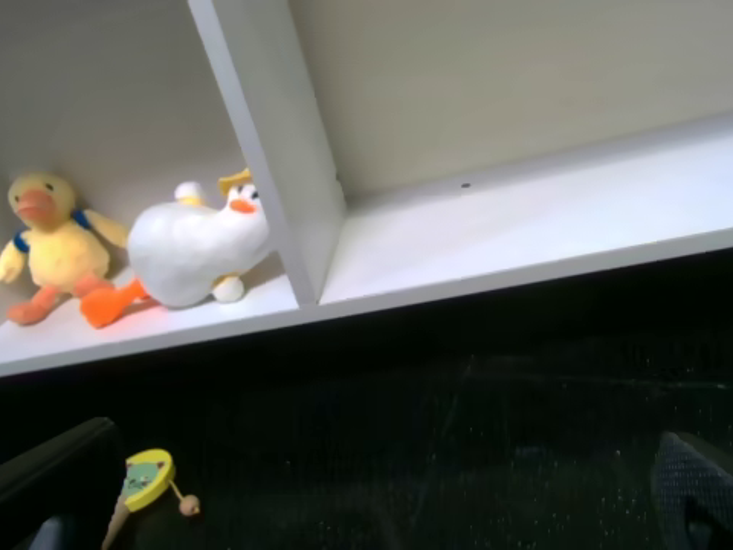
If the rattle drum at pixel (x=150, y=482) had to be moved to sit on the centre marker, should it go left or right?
right
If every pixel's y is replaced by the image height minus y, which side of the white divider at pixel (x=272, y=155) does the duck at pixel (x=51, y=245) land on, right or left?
left
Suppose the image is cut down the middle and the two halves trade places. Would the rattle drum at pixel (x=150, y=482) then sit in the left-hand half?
no
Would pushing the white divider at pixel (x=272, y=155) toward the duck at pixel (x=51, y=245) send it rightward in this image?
no
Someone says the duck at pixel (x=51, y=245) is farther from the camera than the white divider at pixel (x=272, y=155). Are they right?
yes
